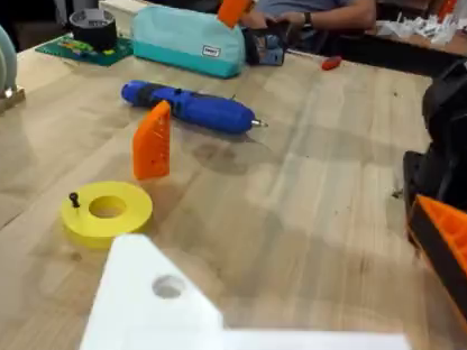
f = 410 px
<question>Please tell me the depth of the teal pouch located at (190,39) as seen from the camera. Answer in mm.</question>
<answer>761 mm</answer>
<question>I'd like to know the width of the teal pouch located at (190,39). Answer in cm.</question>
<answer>10.3 cm</answer>
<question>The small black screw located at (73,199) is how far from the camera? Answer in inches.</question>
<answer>15.7 in</answer>
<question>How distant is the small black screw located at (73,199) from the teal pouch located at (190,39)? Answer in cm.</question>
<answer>46.9 cm</answer>
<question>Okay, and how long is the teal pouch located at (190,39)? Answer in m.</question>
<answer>0.229 m</answer>
